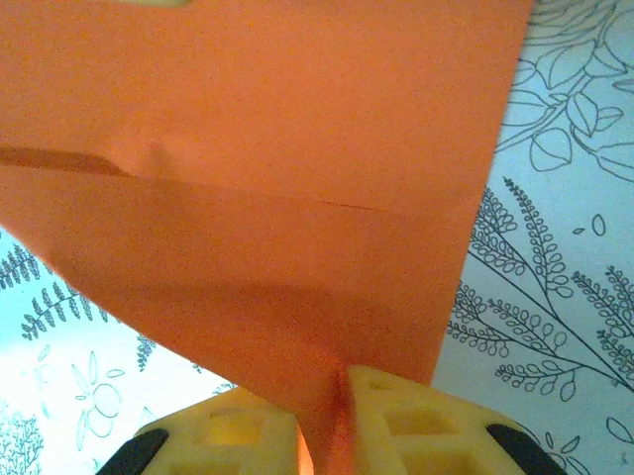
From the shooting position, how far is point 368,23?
0.301 feet

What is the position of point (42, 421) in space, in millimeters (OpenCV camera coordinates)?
(-91, 60, 125)

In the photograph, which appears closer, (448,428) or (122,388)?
(448,428)

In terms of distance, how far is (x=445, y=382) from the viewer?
92 millimetres

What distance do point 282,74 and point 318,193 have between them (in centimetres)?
3.1

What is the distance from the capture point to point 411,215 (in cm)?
9.2

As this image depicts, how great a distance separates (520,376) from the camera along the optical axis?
0.287ft

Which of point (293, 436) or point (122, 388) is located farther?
point (122, 388)

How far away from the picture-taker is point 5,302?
12.7 centimetres

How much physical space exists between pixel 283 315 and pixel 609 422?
0.077 m

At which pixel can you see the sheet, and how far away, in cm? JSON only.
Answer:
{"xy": [276, 149], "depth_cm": 9.9}

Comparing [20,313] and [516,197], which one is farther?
[20,313]

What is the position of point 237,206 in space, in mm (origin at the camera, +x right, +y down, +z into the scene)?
(-22, -8, 102)

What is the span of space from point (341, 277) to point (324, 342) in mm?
17

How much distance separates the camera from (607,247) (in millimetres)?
82

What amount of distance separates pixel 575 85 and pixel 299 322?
83mm

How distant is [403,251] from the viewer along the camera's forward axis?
0.305ft

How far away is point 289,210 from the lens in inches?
3.91
